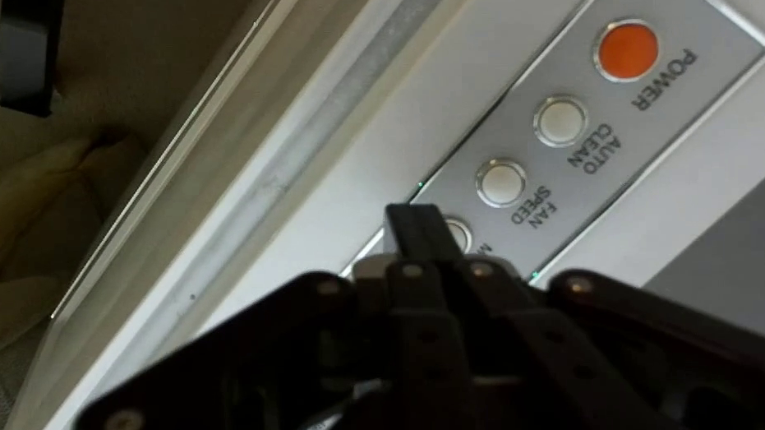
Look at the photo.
(1) To push the FAN SPEED button at <501, 182> toward the orange POWER button at <629, 51>, which side of the FAN SPEED button at <501, 182> does my hand go on, right or left, from the camera's view?
Solution: Left.
(2) Counting the orange POWER button at <629, 51> and the FAN SPEED button at <501, 182>, how many lie further left in the image than the FAN SPEED button at <501, 182>: none or one?
Solution: None.
